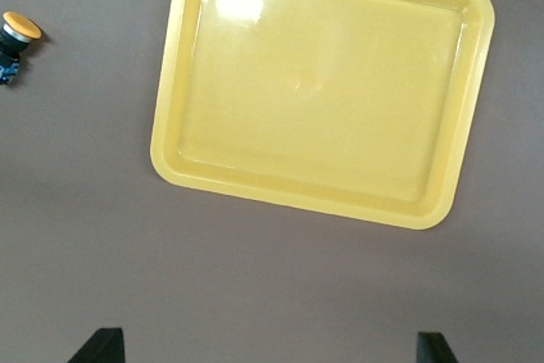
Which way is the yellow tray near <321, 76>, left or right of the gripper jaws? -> right
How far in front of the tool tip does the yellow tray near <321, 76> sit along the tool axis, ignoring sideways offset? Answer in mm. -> 402
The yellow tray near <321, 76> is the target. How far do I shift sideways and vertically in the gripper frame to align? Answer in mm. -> right: 29, then up: 108
